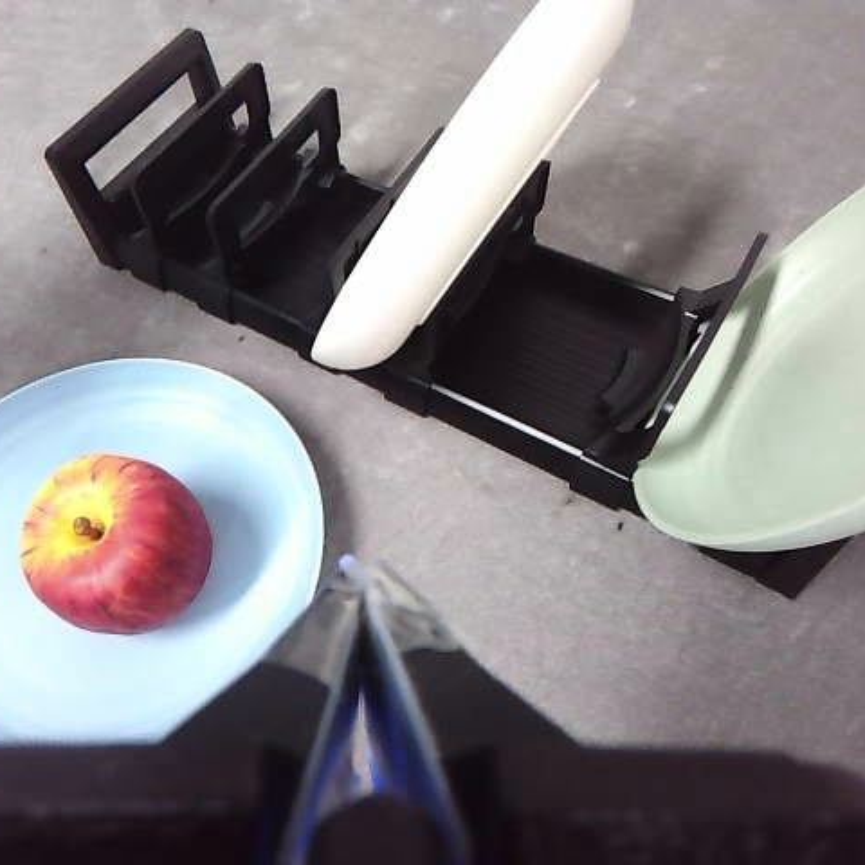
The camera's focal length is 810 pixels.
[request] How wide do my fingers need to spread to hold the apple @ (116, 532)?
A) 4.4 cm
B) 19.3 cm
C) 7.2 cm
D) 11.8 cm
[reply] C
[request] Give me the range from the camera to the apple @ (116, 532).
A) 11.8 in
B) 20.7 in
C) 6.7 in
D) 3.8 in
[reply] A
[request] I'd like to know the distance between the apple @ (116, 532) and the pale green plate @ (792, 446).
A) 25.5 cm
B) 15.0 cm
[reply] A
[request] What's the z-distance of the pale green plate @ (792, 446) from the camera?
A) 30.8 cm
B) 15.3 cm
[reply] A
